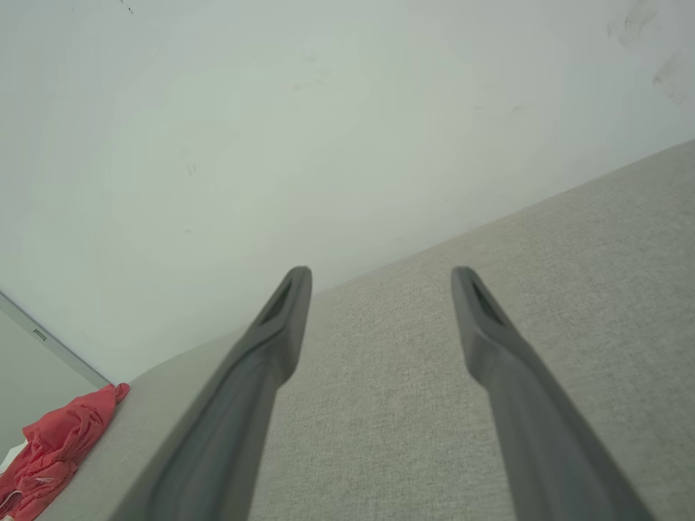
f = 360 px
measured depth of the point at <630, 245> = 10.5 inches
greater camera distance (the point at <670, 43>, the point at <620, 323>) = The point at <670, 43>
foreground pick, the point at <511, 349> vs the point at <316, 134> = The point at <511, 349>
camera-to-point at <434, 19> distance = 19.1 inches
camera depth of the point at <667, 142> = 19.6 inches
